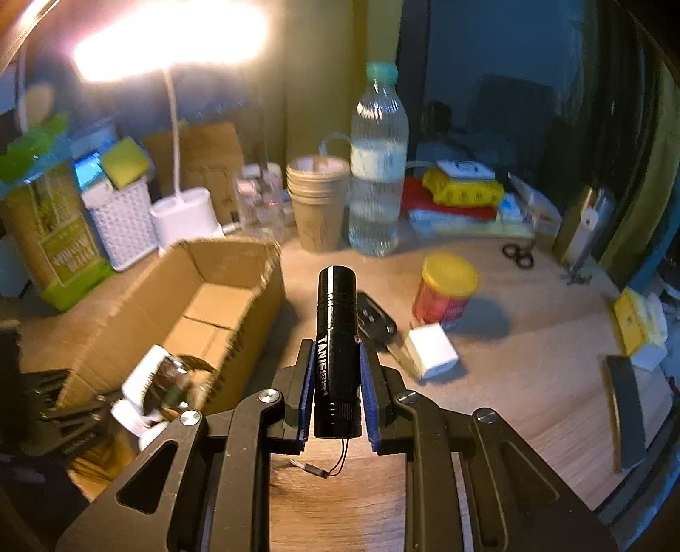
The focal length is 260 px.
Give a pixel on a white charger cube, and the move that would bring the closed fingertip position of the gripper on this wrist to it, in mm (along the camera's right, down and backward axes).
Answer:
(432, 355), offset (81, 30, -79)

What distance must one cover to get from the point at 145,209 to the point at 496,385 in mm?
483

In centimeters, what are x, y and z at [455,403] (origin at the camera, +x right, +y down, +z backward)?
(10.3, 11.0, -19.2)

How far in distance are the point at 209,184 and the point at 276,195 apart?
0.414 feet

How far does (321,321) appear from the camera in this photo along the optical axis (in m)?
0.122

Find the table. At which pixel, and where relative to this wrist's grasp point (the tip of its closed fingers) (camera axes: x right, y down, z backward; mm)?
(531,382), offset (198, 71, -66)

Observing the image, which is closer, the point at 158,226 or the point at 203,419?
the point at 203,419

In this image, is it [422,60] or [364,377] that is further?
[422,60]

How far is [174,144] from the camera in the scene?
0.250 meters

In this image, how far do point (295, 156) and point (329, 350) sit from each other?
40.7cm

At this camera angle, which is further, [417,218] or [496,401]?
[417,218]

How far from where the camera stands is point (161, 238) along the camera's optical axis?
307mm

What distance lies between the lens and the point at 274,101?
355 millimetres

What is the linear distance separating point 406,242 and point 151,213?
0.366 m

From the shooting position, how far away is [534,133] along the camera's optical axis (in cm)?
46.8

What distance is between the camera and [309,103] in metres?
0.359

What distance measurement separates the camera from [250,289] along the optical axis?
0.913 ft

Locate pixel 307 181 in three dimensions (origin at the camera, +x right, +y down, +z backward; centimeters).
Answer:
(-3.0, -10.2, -26.4)

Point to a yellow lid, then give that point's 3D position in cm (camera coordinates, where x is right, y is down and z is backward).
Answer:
(446, 293), at (9.6, 1.4, -21.4)

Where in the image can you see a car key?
(376, 319)

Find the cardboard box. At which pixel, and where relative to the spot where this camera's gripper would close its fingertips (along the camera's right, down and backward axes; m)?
(221, 297), offset (-0.129, -0.014, -0.143)

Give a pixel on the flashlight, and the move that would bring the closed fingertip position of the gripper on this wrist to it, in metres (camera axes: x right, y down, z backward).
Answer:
(337, 353), offset (-0.001, -0.004, 0.020)

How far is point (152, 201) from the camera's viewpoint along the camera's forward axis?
334 millimetres
